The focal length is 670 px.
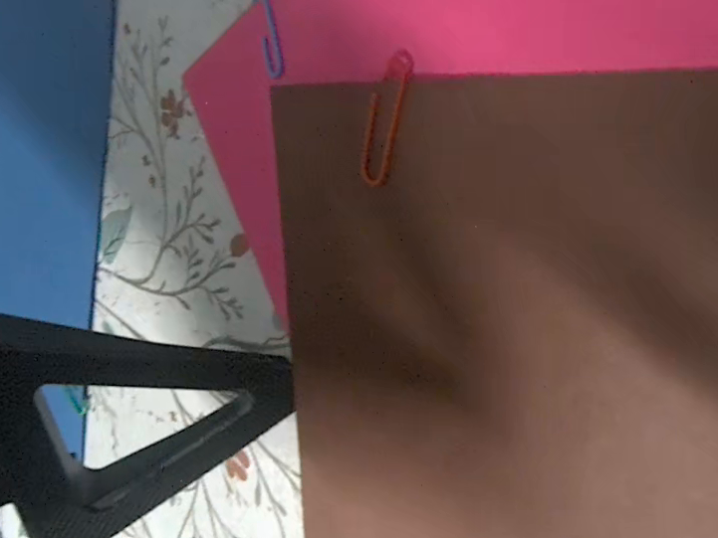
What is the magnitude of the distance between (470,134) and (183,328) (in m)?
0.134

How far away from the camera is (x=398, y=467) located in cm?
17.7

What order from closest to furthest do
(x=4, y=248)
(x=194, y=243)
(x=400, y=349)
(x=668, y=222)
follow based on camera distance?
(x=668, y=222) < (x=400, y=349) < (x=194, y=243) < (x=4, y=248)

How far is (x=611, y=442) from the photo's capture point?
0.426ft

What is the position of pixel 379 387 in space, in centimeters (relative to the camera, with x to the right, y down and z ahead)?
(0.7, 2.9, 17.8)

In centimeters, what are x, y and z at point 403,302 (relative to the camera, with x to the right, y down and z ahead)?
(1.2, 0.8, 16.7)

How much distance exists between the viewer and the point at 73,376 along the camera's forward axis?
18.9 cm

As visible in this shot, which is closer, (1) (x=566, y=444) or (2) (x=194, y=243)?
(1) (x=566, y=444)

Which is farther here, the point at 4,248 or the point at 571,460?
the point at 4,248

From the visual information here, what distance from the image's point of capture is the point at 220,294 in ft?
0.733

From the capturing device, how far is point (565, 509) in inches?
5.54

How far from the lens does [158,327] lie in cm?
25.3

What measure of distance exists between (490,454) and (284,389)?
0.230 feet

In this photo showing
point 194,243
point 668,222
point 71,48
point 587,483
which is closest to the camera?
point 668,222

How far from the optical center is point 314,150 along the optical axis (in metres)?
0.182

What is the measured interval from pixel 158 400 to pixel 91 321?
4.7 centimetres

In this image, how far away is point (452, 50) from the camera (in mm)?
145

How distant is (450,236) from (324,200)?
42mm

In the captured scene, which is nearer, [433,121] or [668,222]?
[668,222]

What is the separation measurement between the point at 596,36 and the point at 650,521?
90 millimetres

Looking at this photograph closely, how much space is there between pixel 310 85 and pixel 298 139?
1.4 centimetres

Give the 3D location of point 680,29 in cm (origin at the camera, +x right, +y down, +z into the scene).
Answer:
(5.6, -4.0, 10.7)

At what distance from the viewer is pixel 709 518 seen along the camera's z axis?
0.116 metres
